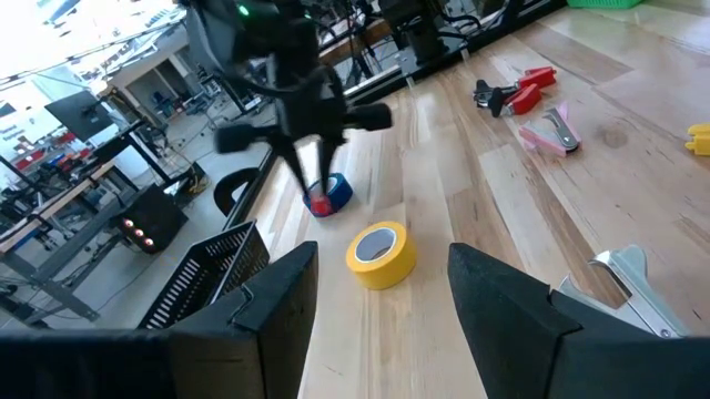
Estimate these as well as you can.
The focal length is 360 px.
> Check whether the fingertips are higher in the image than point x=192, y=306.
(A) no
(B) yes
B
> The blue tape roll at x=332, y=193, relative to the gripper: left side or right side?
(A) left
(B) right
A
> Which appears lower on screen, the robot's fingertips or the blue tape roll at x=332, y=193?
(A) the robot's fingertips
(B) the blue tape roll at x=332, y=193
A
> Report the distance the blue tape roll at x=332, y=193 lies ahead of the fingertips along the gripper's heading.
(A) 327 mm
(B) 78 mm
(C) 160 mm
A
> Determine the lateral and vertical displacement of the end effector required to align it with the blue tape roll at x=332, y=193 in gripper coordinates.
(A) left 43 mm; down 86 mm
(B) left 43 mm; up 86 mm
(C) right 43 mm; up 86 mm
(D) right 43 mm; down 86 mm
A
